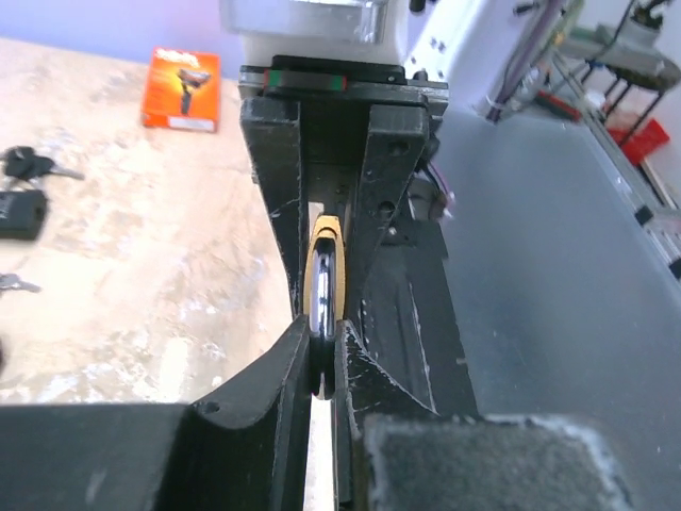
> Estimate the camera's range to the surface at (382, 121). In m, please. Just the number.
0.152
> Let me know whether the surface at (143, 263) is farther from the camera than 0.9 m. Answer yes or no.
No.
> Need depth of the surface at (47, 96) from the camera. In m, please. Just the number.
0.565
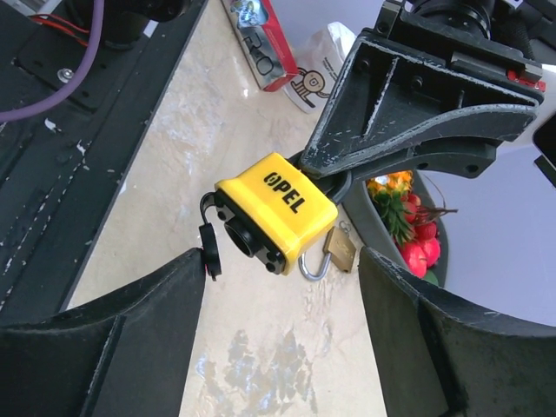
> Estimate the camera's range to the surface at (267, 22). In m, please. Just the number.
0.499
> Let me know whether the surface at (372, 108) is farther from the camera than 0.23 m. Answer yes or no.
No.
> Need depth of the surface at (448, 397) from the camera. In m, please. Just the number.
0.069
